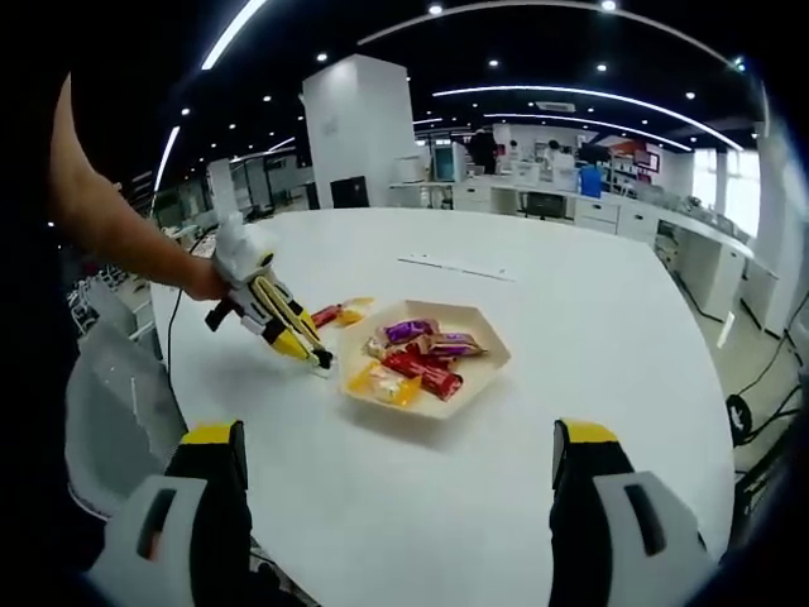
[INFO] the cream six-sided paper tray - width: 20 cm
